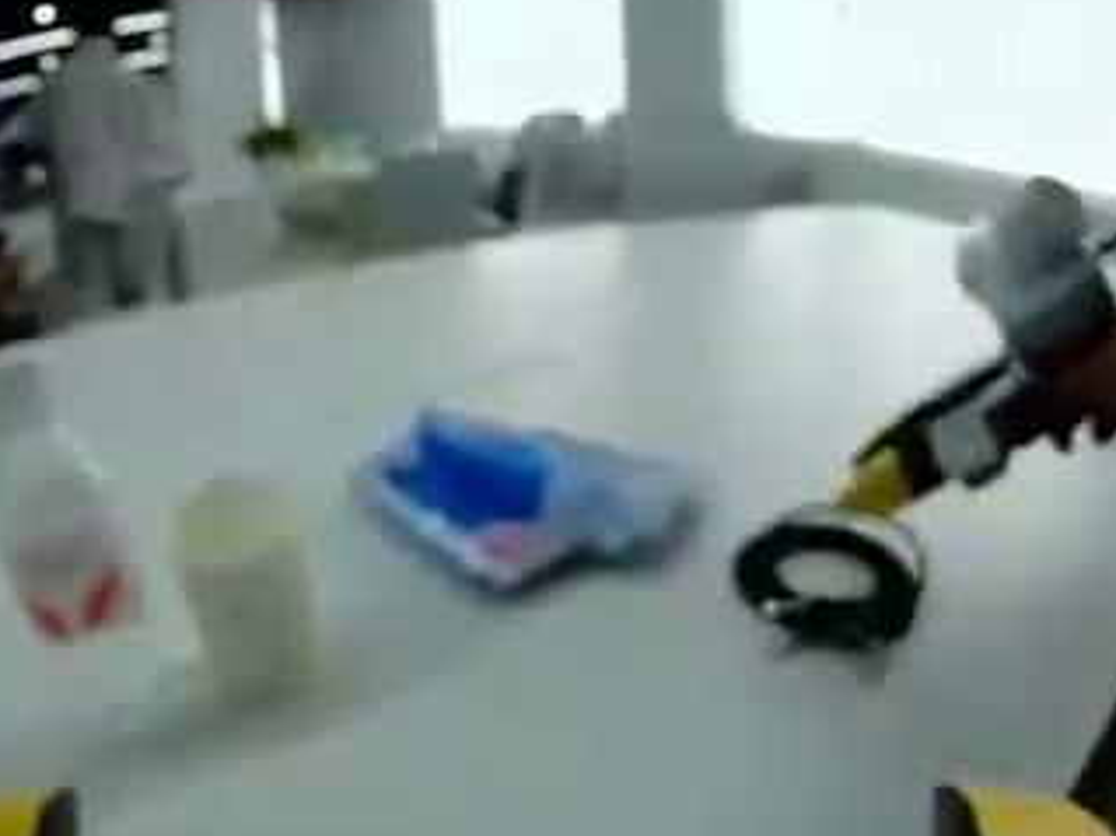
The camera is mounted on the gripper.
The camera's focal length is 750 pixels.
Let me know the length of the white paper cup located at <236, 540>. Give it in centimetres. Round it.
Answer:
10
